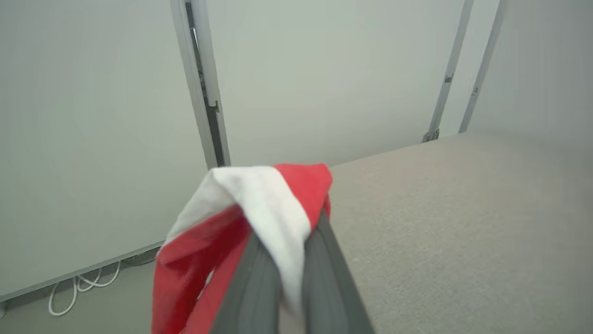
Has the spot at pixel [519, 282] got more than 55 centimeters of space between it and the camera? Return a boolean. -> False
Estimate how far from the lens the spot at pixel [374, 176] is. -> Estimated at 52.6 centimeters.
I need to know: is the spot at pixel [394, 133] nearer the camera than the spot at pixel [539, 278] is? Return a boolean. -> False
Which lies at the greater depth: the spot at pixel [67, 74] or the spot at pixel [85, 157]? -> The spot at pixel [85, 157] lies farther out.
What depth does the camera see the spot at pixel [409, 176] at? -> Approximately 51.5 centimeters.
